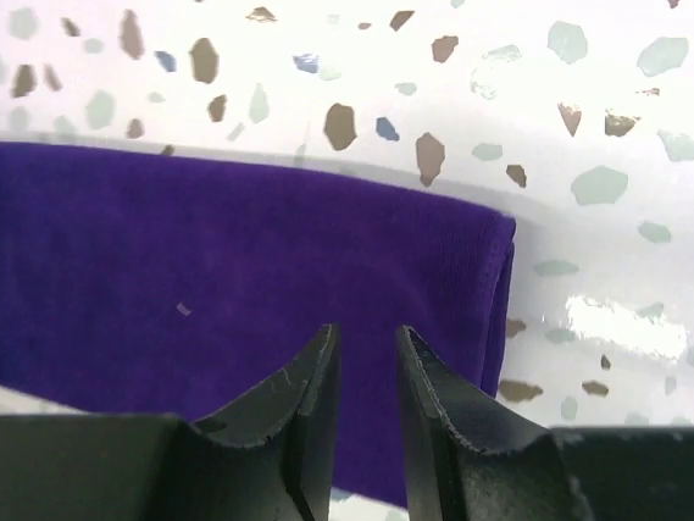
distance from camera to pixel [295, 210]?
20.6 cm

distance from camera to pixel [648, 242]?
17.6 cm

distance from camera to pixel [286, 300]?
21.7 cm

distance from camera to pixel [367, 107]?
20.1 cm

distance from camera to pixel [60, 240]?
25.9 cm

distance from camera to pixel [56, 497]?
3.1 cm

